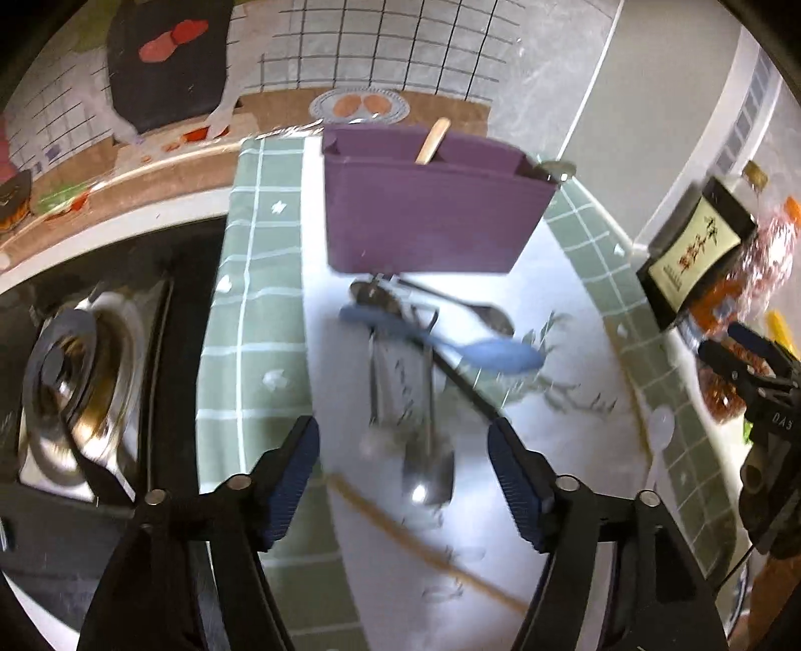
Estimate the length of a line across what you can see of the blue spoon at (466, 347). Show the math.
Real span ≈ 16.6 cm
Edges: (339, 318), (542, 365)
Span in the image = sqrt((542 - 339)^2 + (365 - 318)^2) = 208 px
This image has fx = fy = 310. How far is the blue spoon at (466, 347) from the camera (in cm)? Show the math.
Distance from the camera = focal length * real span / span in the image = 310 * 16.6 / 208 = 24.7 cm
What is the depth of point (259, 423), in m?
0.175
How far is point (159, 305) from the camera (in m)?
0.196
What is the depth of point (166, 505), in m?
0.056
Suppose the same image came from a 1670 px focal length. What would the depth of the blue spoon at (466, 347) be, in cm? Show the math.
Distance from the camera = focal length * real span / span in the image = 1670 * 16.6 / 208 = 133.3 cm
